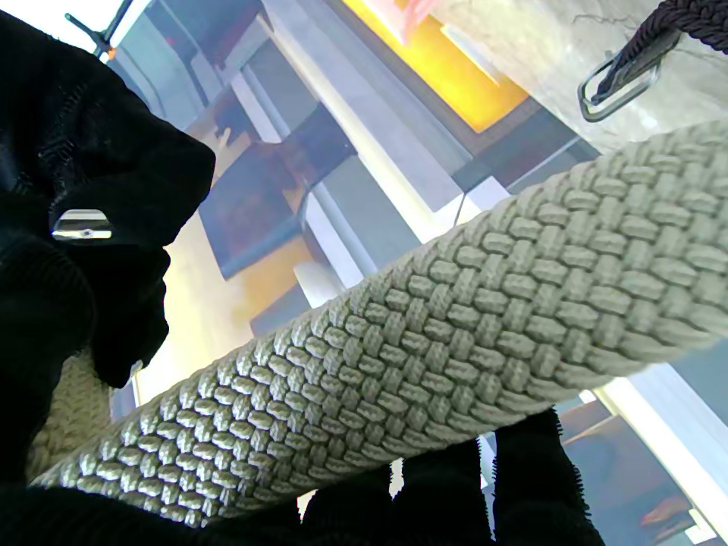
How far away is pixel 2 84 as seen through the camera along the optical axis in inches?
4.59

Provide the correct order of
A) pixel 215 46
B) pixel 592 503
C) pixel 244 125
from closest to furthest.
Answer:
pixel 592 503
pixel 244 125
pixel 215 46

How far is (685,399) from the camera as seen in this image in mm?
323

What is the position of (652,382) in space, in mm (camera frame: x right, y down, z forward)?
(228, 87, 334)

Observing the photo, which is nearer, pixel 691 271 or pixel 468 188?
pixel 691 271

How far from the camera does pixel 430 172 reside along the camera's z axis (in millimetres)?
480

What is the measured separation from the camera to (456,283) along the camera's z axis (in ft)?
0.189

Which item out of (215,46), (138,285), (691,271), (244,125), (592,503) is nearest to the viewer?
(691,271)

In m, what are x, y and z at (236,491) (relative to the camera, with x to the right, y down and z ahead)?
(-0.021, 0.036, 0.067)

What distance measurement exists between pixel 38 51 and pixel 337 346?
0.448ft

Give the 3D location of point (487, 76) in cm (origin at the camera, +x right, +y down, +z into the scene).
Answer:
(14.2, -22.6, 49.2)

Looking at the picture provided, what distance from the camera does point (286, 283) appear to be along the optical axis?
52.1 centimetres

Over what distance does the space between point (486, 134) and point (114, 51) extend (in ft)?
2.892

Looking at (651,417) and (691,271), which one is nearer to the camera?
(691,271)

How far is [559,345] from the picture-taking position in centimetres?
5.5

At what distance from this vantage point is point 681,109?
0.245m

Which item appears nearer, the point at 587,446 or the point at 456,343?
the point at 456,343

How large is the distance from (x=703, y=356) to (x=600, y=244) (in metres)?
0.366

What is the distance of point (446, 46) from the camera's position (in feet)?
1.734

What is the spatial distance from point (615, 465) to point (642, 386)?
66 millimetres

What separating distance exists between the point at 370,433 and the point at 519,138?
17.79 inches

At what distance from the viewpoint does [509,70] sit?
1.478ft

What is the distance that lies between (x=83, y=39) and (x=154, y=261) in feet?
3.406
